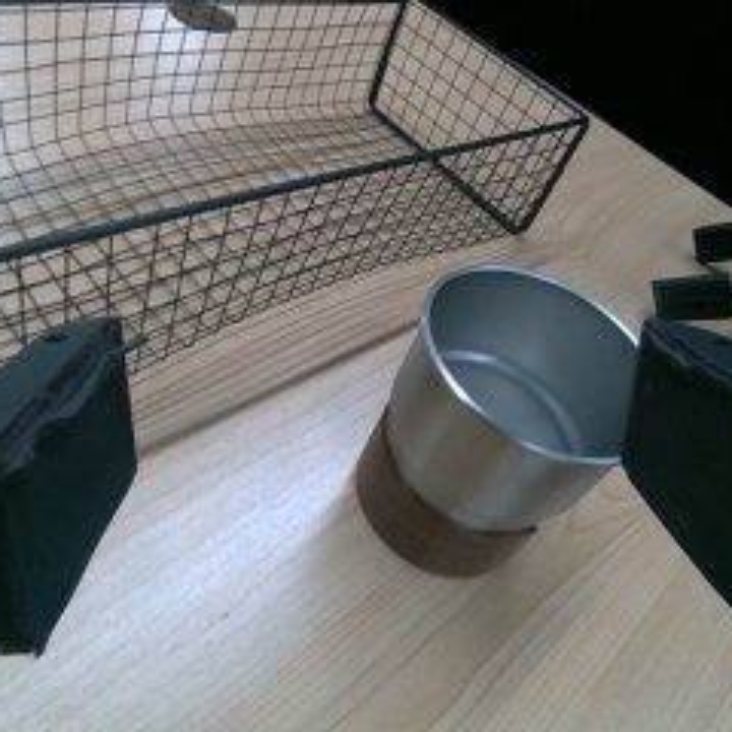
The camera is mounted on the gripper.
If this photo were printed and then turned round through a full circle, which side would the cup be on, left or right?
right
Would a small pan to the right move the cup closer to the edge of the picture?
no
